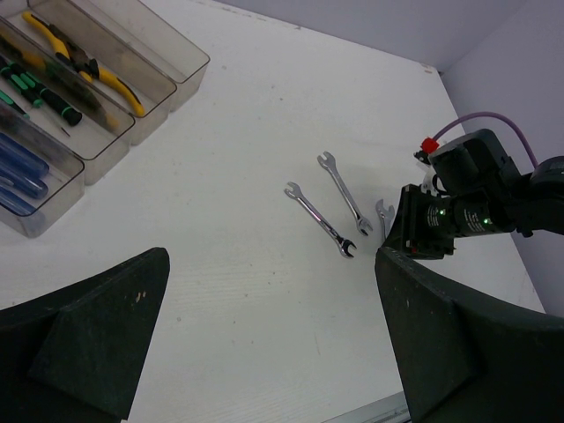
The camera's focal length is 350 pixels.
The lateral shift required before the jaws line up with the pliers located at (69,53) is 0.267 m to the left.
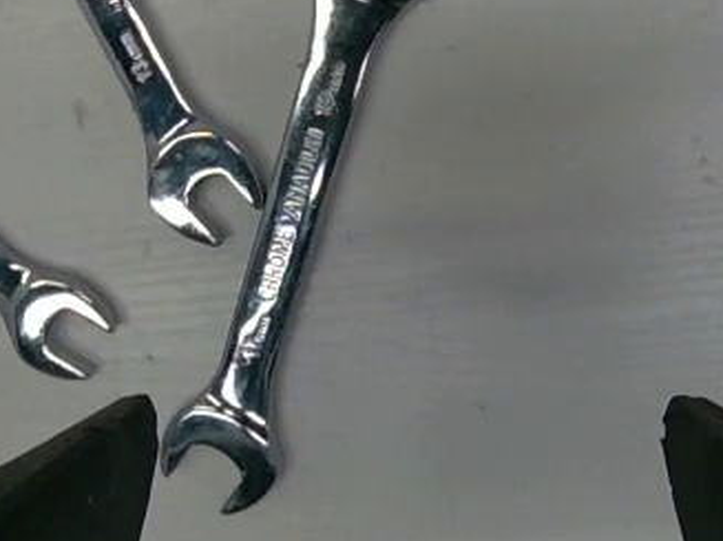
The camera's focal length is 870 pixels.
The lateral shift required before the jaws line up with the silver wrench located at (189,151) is 0.054 m to the left.
